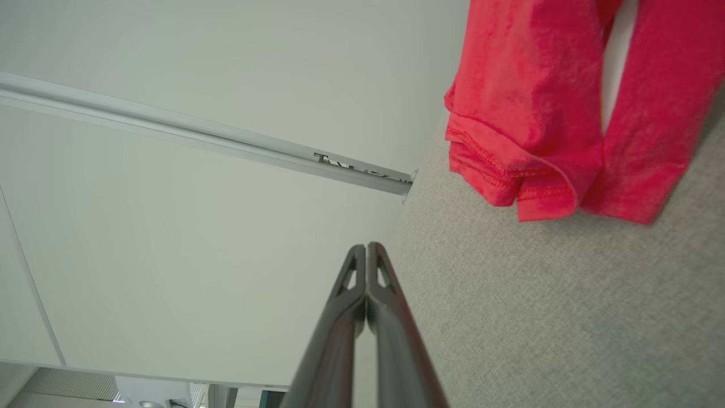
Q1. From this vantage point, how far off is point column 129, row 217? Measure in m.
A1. ~0.740 meters

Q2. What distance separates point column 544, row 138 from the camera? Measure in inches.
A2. ~5.3 inches

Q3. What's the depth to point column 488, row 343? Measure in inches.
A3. ~7.5 inches

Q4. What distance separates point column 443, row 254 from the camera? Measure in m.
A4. ~0.283 meters

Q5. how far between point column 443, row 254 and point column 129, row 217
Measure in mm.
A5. ~848 millimeters

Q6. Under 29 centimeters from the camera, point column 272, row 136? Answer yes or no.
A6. no

